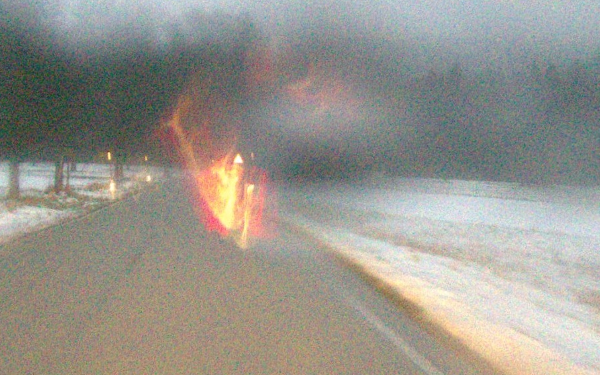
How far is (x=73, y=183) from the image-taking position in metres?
52.2

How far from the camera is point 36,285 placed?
44.4ft

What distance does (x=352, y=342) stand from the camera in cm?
967

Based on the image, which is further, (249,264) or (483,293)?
(249,264)

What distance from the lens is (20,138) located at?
4211 cm

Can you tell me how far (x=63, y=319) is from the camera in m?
11.0

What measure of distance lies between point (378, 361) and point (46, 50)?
3475 centimetres

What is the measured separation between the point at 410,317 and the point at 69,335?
3668mm

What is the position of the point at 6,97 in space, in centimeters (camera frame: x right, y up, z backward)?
(-1169, 340, -4190)

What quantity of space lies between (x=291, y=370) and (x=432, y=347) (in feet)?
6.33

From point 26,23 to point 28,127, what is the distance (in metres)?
4.86

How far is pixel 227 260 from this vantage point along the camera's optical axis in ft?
58.1

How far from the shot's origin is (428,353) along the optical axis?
938 cm

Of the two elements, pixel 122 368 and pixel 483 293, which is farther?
pixel 483 293

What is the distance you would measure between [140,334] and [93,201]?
143ft

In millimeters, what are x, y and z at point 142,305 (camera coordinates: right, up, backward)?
(-1786, -1269, -12028)

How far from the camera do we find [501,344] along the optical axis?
951cm

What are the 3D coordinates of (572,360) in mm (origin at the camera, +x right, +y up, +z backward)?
(2279, -1378, -9181)

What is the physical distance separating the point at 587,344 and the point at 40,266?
876 centimetres

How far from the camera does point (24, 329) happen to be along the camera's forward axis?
10154 millimetres

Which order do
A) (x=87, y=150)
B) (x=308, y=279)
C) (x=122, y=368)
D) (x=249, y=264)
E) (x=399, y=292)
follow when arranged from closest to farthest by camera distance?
(x=122, y=368) < (x=399, y=292) < (x=308, y=279) < (x=249, y=264) < (x=87, y=150)

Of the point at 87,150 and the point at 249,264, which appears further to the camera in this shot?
the point at 87,150

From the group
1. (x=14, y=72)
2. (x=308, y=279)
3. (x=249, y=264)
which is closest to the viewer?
(x=308, y=279)
